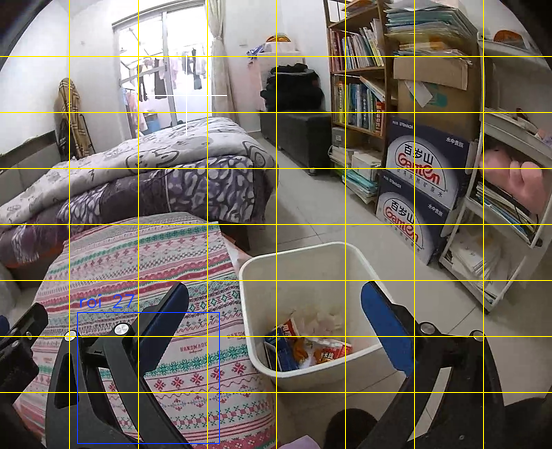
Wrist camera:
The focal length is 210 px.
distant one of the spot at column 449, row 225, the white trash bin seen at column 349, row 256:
the spot at column 449, row 225
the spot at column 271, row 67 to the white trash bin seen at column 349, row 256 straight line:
202.7 cm
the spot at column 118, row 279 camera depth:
34.3 cm
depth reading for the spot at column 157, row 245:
42.6 cm
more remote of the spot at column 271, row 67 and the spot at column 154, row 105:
the spot at column 154, row 105
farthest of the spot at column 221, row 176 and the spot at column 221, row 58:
the spot at column 221, row 58
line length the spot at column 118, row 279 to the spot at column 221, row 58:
251.5 cm
